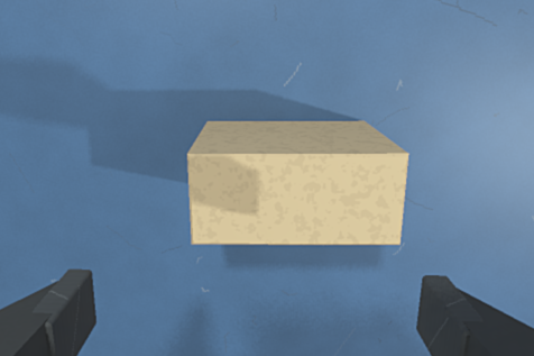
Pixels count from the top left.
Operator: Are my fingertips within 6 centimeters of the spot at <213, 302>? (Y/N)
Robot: N.
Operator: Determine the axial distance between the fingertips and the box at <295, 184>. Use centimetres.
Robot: Roughly 4.5 centimeters.
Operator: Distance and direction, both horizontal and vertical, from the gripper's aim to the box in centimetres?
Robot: Needs 1.3 centimeters to the right and 1.3 centimeters up to point at the box.
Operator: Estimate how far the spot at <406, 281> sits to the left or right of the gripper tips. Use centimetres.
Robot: My estimate is 7.5 centimeters to the right.
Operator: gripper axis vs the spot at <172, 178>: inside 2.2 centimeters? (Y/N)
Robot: N.
